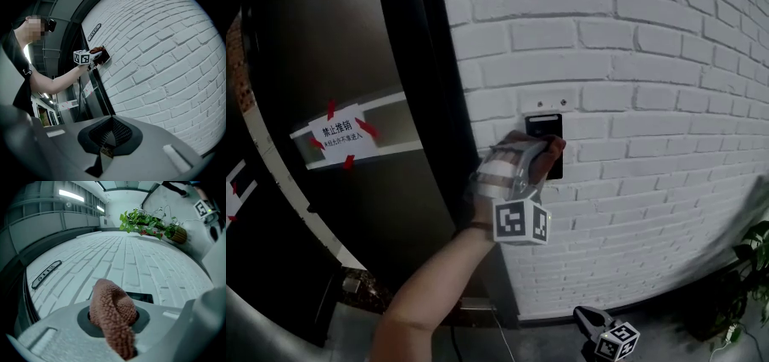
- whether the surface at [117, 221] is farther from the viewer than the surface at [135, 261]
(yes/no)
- yes
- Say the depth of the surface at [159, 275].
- 0.20m
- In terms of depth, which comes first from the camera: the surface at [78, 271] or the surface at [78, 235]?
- the surface at [78, 271]
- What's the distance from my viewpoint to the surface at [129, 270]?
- 0.23m
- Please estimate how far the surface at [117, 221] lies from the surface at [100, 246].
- 4.83m
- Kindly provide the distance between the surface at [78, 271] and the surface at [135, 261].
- 0.30m
